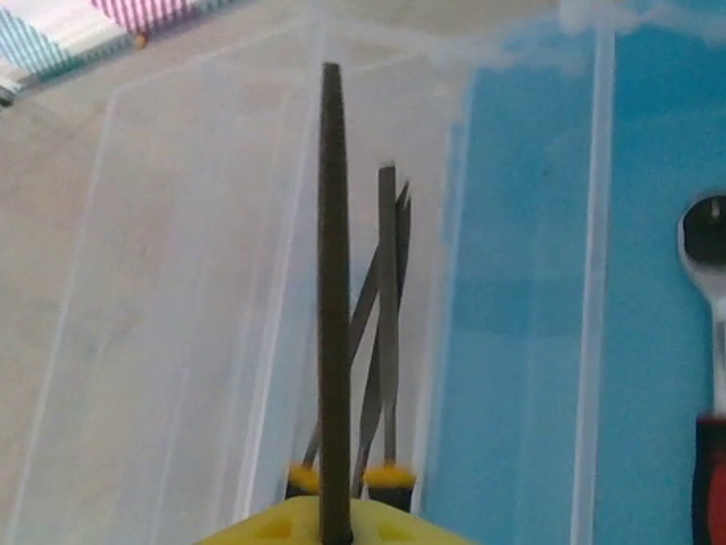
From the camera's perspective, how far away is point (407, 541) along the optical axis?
0.246 feet

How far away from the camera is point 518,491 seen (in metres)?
0.258

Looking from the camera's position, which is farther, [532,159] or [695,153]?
[532,159]

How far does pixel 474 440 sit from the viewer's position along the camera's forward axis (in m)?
0.257

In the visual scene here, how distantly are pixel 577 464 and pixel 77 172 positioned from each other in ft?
1.556

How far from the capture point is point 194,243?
1.383 ft

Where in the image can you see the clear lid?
(189, 313)

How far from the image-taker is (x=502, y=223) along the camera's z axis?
0.269 metres

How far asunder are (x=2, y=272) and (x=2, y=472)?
0.192 metres

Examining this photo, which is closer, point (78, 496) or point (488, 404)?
point (488, 404)

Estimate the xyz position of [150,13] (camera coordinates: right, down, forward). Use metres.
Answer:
(-0.184, -0.224, 0.536)

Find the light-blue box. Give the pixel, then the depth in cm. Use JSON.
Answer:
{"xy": [523, 313], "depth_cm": 27.9}

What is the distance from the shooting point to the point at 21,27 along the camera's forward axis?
0.580 metres

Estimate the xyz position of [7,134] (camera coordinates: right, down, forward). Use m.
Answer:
(-0.380, -0.148, 0.646)

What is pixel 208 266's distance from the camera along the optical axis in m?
0.408

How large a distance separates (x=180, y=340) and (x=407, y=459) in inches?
9.43

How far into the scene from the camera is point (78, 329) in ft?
1.537

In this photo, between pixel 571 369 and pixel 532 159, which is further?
pixel 532 159

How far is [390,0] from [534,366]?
9.62 inches
